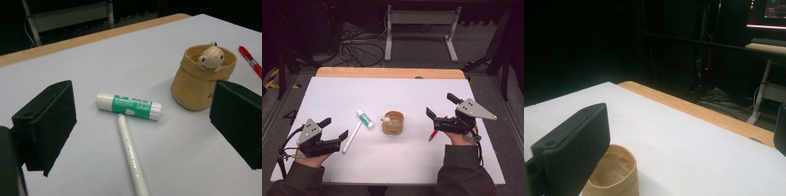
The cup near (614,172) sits 0.30 meters from the camera.
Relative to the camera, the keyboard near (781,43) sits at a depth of 1.17 meters.
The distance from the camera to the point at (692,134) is 0.42 meters.
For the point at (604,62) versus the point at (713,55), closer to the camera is the point at (604,62).
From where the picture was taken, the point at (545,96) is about 1.23 meters away.
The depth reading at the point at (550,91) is 1.25 meters.
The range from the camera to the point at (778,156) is 0.34 meters.
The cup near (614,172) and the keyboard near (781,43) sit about 1.39 meters from each other.
